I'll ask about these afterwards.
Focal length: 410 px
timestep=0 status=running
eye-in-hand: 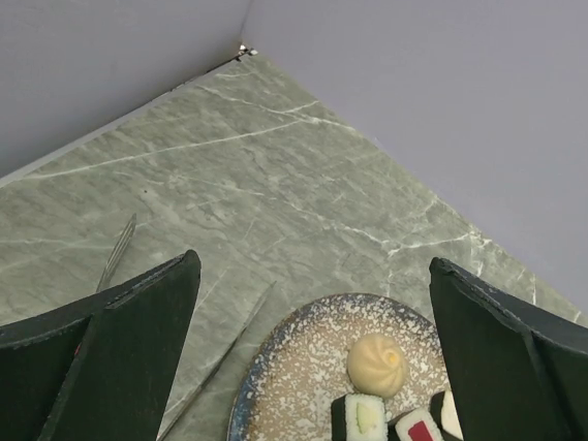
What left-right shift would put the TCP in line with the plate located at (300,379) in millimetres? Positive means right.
-20
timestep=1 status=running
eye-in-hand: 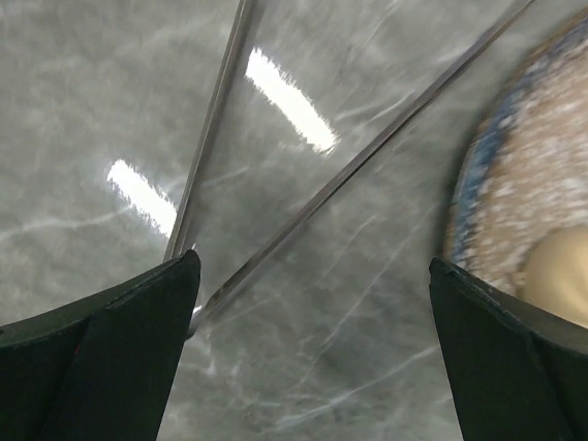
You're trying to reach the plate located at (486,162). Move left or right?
right
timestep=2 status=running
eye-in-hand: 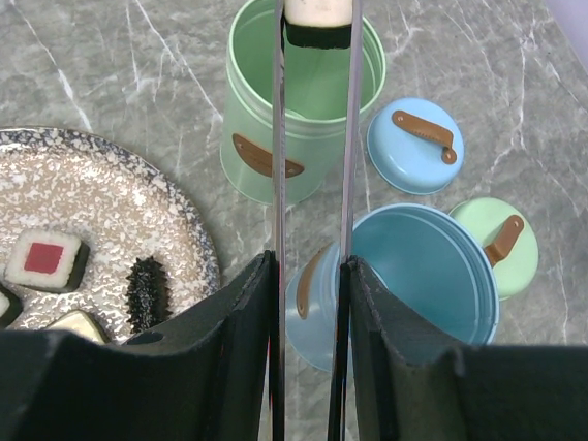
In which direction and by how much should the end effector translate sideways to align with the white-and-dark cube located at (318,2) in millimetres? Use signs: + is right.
2
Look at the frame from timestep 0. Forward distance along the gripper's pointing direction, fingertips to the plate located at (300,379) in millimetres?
33
